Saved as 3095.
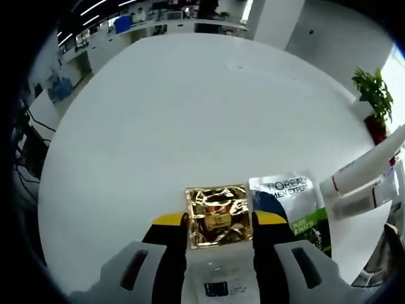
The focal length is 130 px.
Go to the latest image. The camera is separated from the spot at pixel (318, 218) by 130 mm.
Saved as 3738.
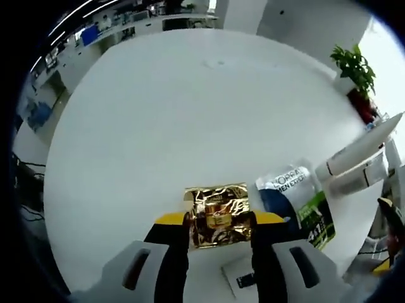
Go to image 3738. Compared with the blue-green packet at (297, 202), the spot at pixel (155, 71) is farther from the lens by 92 mm.
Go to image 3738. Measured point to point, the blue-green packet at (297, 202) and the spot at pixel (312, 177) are 57 mm apart.
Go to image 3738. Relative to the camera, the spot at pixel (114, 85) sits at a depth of 214 mm.
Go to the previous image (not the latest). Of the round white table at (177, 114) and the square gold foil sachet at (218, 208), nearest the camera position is the square gold foil sachet.
